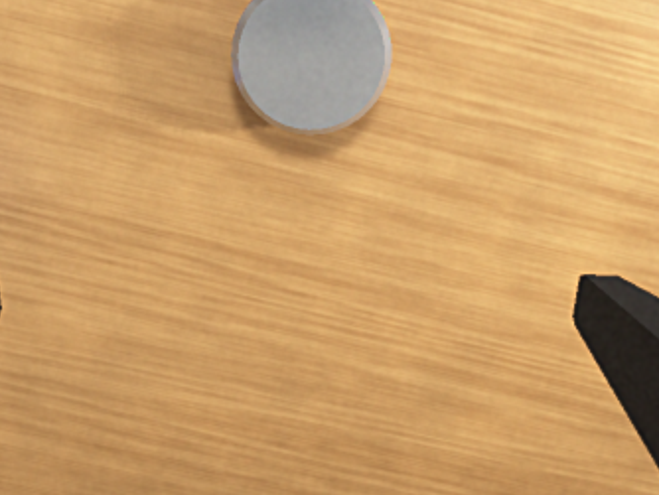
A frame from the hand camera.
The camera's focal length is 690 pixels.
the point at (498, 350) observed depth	48 cm
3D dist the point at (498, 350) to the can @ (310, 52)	24 cm
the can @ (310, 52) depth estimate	35 cm
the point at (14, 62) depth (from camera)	39 cm
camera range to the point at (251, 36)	35 cm
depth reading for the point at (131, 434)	50 cm
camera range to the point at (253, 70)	36 cm
